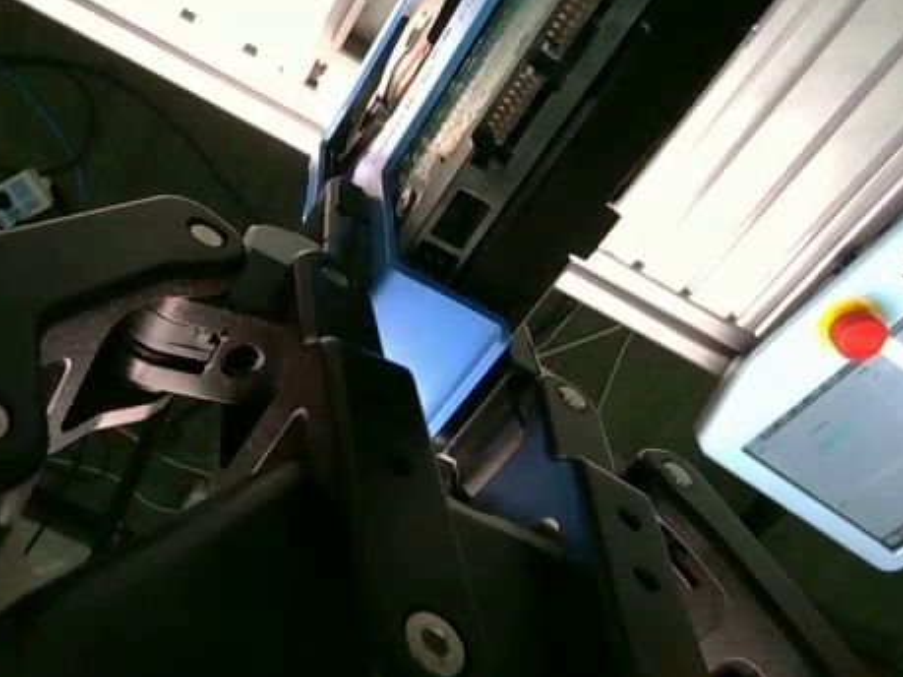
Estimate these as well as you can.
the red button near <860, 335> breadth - 3.1 cm.
